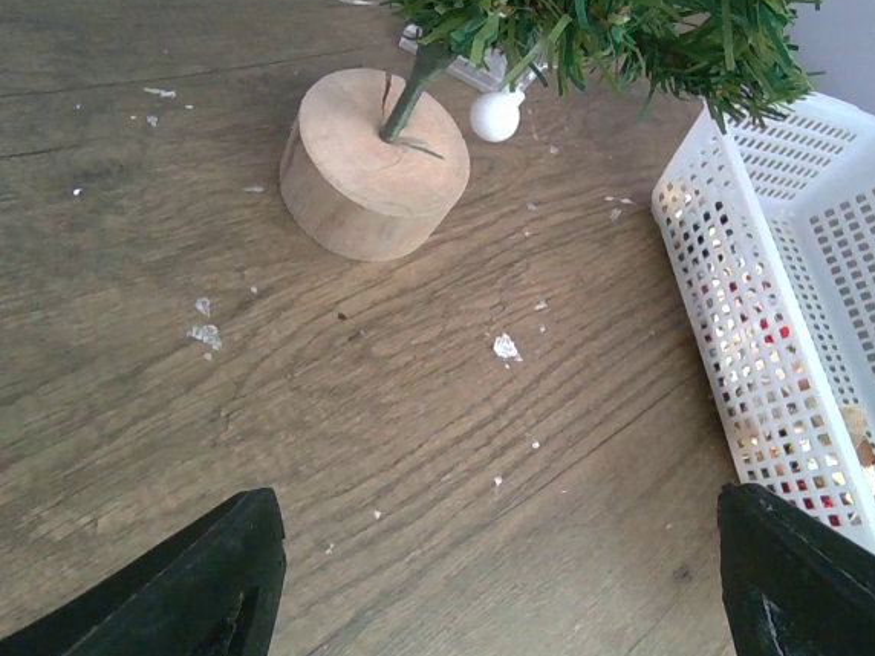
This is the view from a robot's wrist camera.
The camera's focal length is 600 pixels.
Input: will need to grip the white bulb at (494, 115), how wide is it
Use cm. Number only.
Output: 1.5
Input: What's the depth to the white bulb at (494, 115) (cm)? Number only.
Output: 18.4
